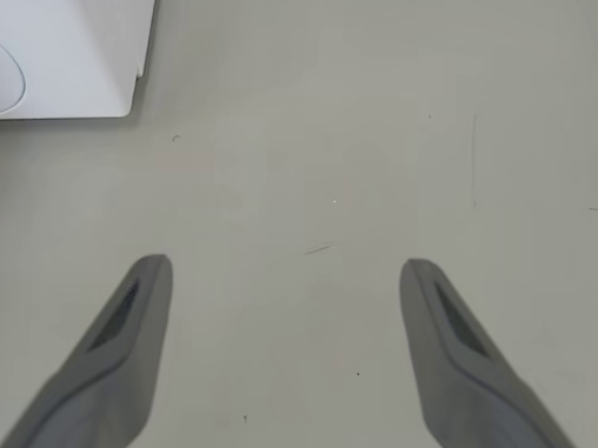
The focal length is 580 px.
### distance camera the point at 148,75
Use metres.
0.408 metres

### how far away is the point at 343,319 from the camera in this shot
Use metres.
0.331 metres

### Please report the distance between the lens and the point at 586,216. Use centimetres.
35.4 centimetres

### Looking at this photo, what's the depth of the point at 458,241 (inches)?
13.8 inches

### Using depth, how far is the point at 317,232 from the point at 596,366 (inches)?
6.5 inches

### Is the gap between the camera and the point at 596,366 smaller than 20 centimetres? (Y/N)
N

